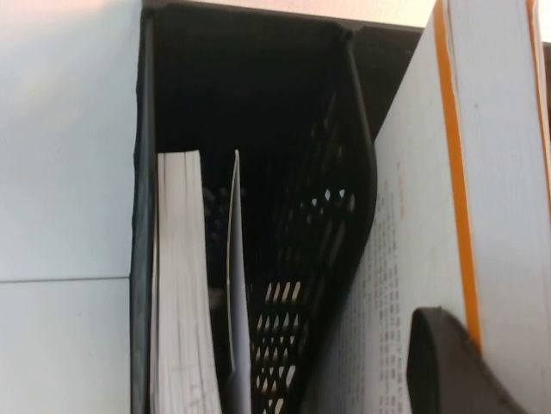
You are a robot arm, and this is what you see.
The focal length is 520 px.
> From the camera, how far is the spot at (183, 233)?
16.7 centimetres
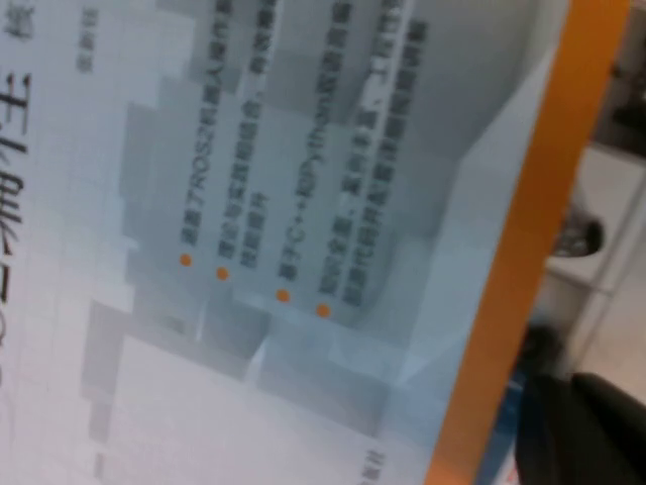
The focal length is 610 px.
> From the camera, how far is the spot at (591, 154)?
12.0 centimetres
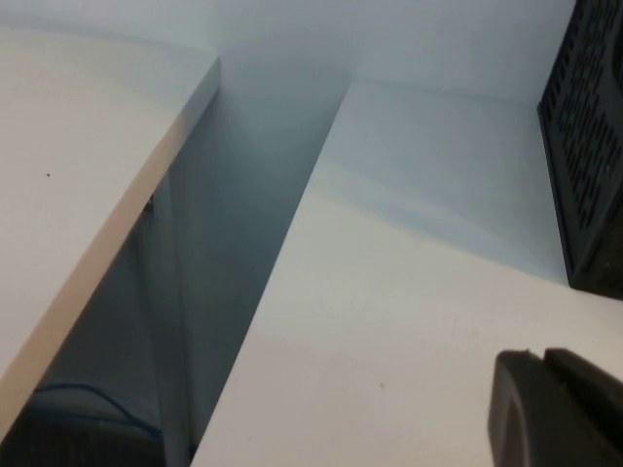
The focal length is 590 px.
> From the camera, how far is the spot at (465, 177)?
47.8 centimetres
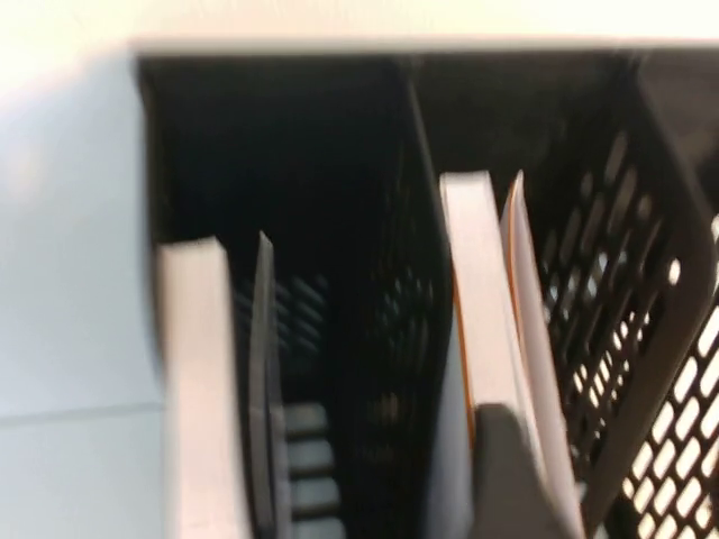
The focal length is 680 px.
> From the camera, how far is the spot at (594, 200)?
28.1 centimetres
